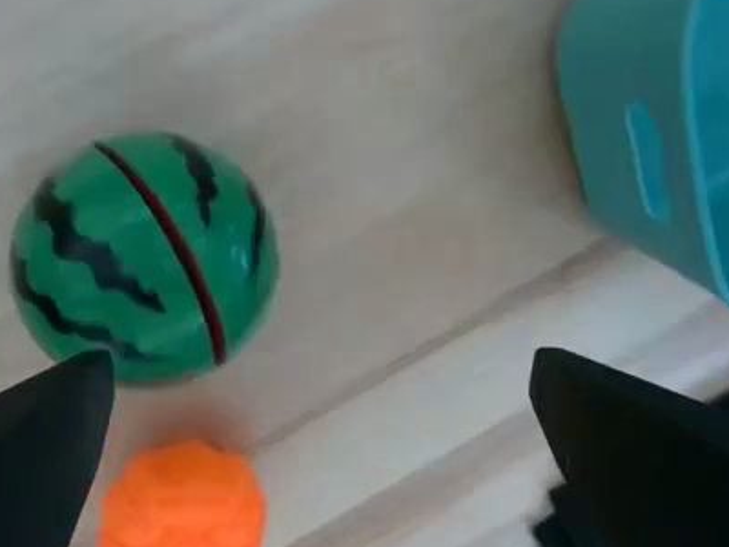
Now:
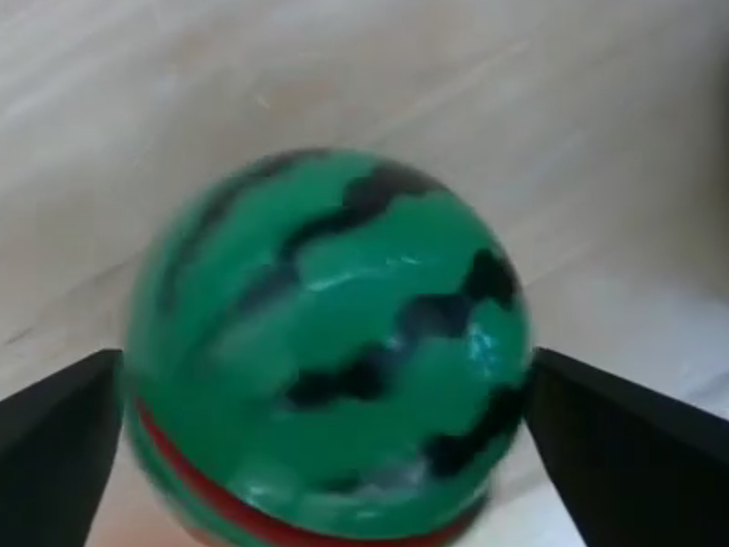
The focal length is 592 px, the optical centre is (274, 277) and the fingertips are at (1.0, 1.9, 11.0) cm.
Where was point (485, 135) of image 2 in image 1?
[393, 94]
